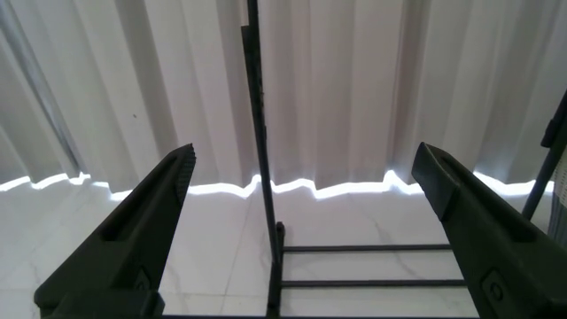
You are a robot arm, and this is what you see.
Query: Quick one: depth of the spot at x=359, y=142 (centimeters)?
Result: 123.1
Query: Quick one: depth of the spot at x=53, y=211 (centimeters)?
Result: 124.2
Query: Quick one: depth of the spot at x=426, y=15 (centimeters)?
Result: 100.4
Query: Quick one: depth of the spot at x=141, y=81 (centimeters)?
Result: 113.6
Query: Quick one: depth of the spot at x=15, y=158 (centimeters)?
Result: 140.5
